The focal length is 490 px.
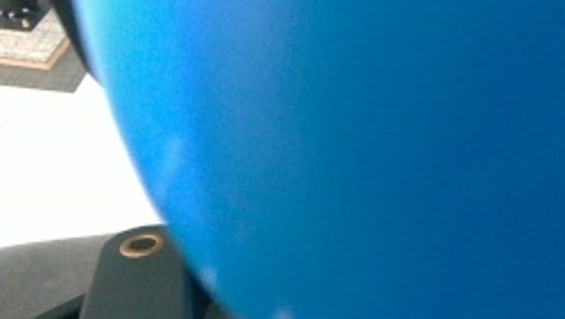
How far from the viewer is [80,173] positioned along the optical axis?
127.0cm

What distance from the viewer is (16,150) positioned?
4.360 feet

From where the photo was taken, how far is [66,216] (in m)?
1.185

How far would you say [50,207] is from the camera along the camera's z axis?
1205mm

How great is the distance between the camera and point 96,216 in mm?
1177

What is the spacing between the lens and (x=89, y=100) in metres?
1.449

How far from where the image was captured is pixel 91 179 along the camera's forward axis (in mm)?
1252

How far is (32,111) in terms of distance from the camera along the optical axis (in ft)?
4.673
